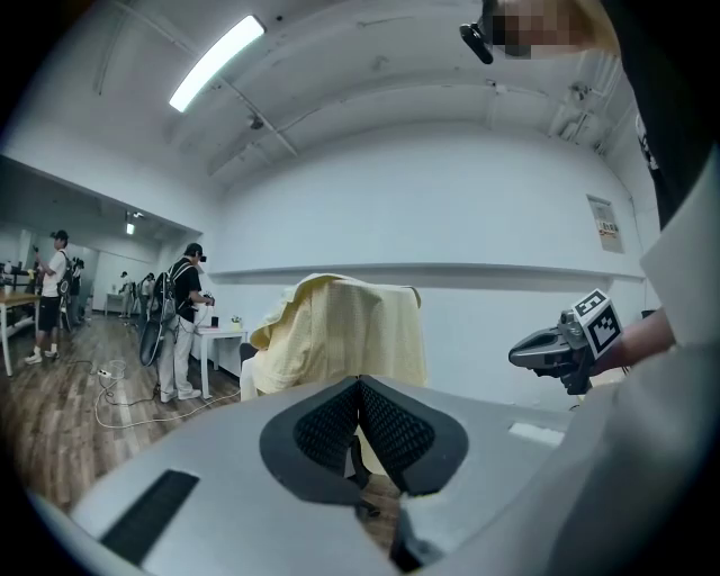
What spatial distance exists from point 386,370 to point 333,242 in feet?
4.253

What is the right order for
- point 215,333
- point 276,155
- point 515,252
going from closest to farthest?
1. point 515,252
2. point 215,333
3. point 276,155

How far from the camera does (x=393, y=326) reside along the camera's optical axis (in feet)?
1.186

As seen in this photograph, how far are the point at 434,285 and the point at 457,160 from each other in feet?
3.708

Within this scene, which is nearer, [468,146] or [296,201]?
[468,146]

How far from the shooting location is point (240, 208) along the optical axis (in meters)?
2.105

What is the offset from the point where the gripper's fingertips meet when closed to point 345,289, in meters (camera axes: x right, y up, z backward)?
(-0.038, 0.052, -0.228)

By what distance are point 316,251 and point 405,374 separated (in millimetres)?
1366

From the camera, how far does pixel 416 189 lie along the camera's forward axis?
4.115 feet

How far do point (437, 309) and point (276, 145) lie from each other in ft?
8.756

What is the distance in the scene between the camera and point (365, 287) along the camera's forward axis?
0.348m

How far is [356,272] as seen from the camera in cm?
145.7

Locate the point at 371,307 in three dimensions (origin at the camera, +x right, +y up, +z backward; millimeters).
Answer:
(23, -39, -352)

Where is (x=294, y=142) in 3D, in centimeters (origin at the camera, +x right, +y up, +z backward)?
(-84.1, 185.6, -167.2)

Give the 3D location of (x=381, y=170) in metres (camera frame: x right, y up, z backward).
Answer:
(0.193, 1.098, -1.381)

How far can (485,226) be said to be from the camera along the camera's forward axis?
1053 mm

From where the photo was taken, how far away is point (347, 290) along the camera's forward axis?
338 millimetres

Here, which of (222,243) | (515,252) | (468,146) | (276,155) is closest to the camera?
(515,252)

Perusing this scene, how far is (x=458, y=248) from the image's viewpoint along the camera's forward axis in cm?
110.8

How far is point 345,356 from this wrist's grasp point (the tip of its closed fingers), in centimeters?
26.6

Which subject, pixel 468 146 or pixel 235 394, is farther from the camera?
pixel 235 394

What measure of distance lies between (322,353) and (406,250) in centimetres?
108.6

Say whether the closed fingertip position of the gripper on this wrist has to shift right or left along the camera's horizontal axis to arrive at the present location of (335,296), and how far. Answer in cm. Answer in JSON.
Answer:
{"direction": "left", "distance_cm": 5.8}

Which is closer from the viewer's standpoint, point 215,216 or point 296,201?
point 296,201

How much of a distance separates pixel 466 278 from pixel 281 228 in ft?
6.022

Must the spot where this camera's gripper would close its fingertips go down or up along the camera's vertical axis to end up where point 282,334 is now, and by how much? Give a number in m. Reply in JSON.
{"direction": "down", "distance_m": 0.038}

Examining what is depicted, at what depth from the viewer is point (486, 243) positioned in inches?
41.06
